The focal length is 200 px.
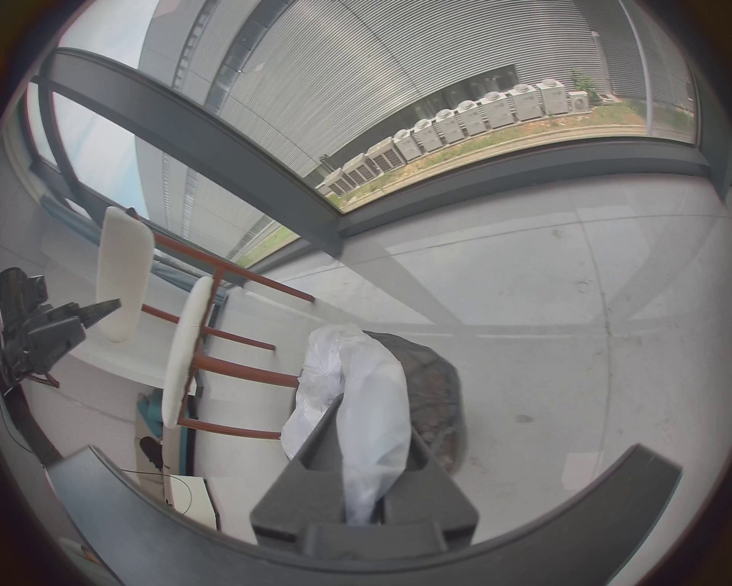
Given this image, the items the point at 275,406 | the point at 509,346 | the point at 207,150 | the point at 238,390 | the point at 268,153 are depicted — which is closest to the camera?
the point at 509,346

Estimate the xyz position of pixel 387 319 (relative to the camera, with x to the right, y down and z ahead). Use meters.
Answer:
(0.062, 0.068, 0.543)

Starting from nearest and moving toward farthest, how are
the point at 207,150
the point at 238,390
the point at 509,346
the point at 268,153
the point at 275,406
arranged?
the point at 509,346
the point at 207,150
the point at 268,153
the point at 275,406
the point at 238,390

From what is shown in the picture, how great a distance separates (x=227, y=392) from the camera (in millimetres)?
1188

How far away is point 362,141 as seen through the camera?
0.49m

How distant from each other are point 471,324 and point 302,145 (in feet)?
2.30

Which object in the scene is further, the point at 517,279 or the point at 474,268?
the point at 474,268

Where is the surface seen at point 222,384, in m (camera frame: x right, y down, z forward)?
(-1.177, 0.745, 1.328)

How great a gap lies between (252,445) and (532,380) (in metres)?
1.15

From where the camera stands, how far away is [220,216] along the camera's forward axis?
0.99m

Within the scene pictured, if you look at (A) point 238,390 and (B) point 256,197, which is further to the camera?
(A) point 238,390

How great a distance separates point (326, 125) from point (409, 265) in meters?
0.48

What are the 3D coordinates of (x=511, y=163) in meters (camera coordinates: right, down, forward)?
(0.385, -0.343, 0.383)

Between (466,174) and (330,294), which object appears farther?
(330,294)

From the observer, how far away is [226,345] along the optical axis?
1539 millimetres

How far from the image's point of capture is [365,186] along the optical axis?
25.51 inches

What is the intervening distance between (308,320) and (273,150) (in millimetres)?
653

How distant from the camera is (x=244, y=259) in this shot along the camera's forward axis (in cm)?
149.9

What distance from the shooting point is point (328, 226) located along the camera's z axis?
0.76 meters

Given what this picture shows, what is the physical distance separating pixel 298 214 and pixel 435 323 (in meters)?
0.58

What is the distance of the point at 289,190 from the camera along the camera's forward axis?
0.63 metres

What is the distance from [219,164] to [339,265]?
55.2cm

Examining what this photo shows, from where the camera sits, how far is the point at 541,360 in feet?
0.91
